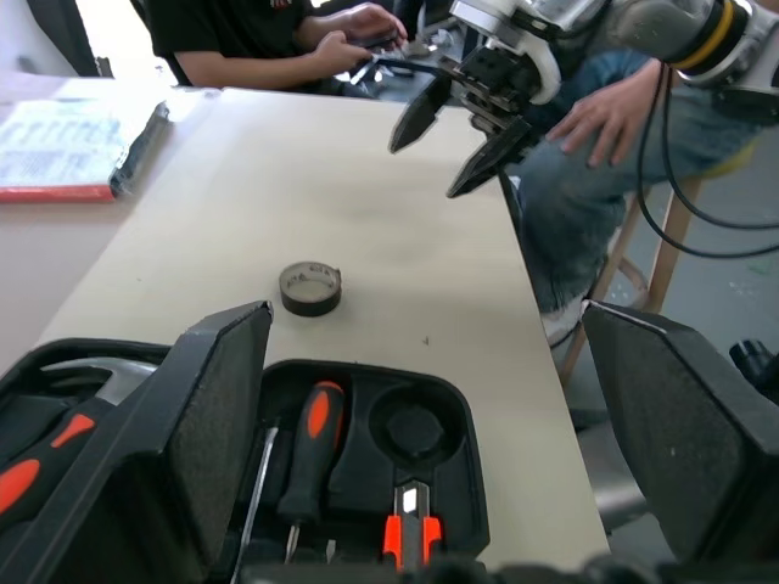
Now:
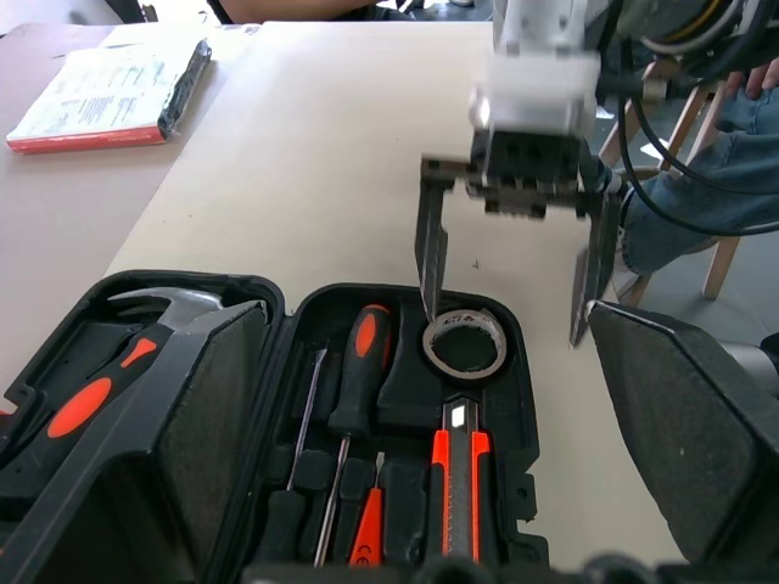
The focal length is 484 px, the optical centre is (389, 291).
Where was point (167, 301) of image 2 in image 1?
[108, 372]
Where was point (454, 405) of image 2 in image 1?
[406, 489]
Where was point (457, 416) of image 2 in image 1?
[408, 501]
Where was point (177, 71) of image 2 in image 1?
[133, 131]
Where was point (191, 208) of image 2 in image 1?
[140, 272]
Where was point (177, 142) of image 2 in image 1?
[128, 202]
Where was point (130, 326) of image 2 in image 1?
[65, 400]
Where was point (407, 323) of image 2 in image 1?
[359, 401]
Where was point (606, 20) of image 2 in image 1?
moved
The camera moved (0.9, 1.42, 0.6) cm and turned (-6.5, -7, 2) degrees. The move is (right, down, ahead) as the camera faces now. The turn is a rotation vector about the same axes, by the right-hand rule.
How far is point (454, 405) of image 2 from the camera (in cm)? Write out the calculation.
In image 1: (406, 489)
Lens distortion: small
With the camera's turn undone = (406, 489) rotated by (6.5, 7, -2) degrees = (470, 428)
Parallax in y = 428 − 405 = 23 px
Pixels from centre = 428 − 291 = 137 px
Depth = (focal length × move down − pixels from centre × move ahead) / parallax = (484 × 1.42 − 137 × 0.6) / 23 = (687.28 − 82.2) / 23 = 605.08 / 23 = 26.3 cm
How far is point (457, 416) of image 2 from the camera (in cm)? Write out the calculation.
In image 1: (408, 501)
Lens distortion: small
With the camera's turn undone = (408, 501) rotated by (6.5, 7, -2) degrees = (472, 439)
Parallax in y = 439 − 416 = 23 px
Pixels from centre = 439 − 291 = 148 px
Depth = (focal length × move down − pixels from centre × move ahead) / parallax = (484 × 1.42 − 148 × 0.6) / 23 = (687.28 − 88.8) / 23 = 598.48 / 23 = 26.0 cm
